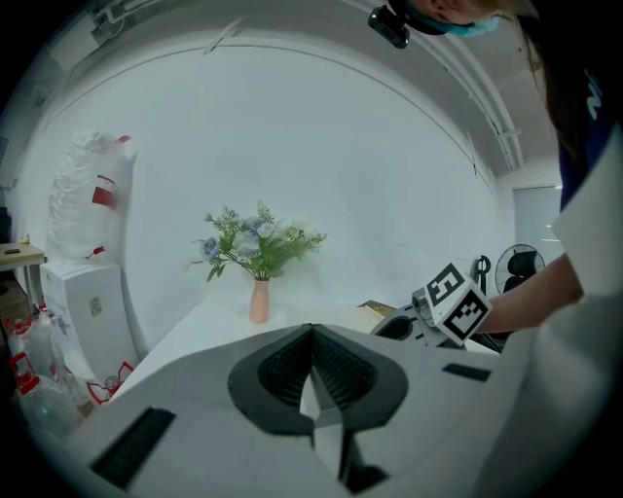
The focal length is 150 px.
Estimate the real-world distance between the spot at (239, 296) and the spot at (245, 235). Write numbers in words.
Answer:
Twelve inches.
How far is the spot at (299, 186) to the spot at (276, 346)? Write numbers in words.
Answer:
Twenty-two inches.
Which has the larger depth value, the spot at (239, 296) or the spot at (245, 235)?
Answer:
The spot at (239, 296).
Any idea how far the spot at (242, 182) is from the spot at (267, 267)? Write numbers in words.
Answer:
Thirteen inches.
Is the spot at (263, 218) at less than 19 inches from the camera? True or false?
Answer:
True.
